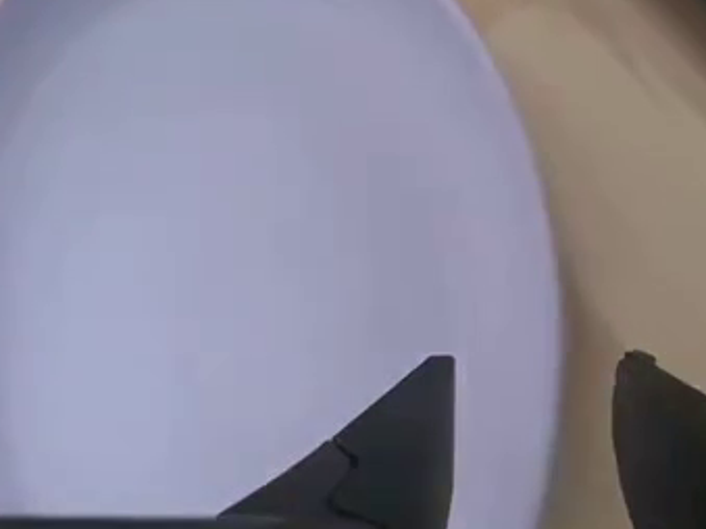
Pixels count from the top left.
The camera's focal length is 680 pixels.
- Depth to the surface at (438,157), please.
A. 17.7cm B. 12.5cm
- A
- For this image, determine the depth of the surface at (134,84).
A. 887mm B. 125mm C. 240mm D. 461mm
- C
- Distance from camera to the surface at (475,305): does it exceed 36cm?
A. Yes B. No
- B
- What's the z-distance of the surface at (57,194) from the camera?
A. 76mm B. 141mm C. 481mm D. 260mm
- D
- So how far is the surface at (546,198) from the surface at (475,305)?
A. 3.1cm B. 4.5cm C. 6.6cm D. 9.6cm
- A
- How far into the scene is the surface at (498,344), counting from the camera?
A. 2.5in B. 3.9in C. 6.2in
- C
